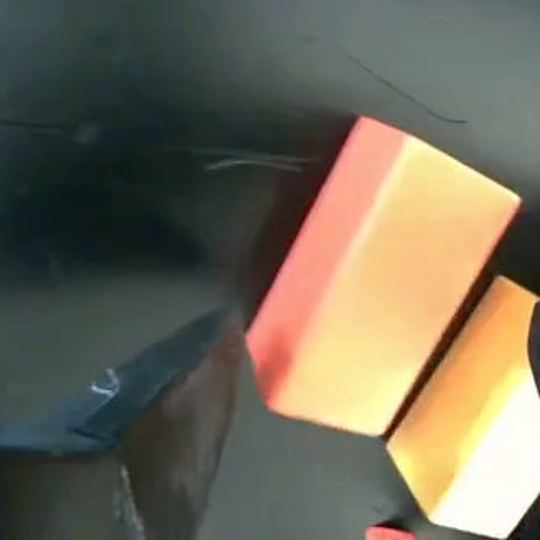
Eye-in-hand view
In standard pixel coordinates, does the red block at column 325, row 285 have a smaller x-coordinate than the orange block at column 473, row 409?
Options: no | yes
yes
Interpolating halfway from the orange block at column 473, row 409 toward the red block at column 325, row 285, is the new point to the right or left of where you started?
Options: right | left
left
